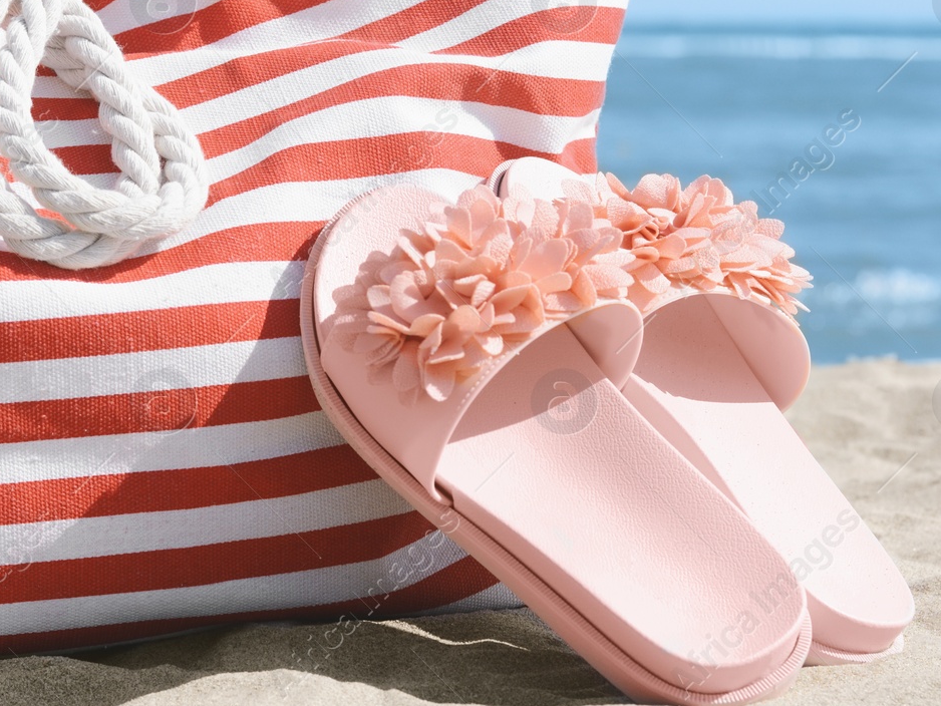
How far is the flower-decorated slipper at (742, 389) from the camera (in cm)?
133.7
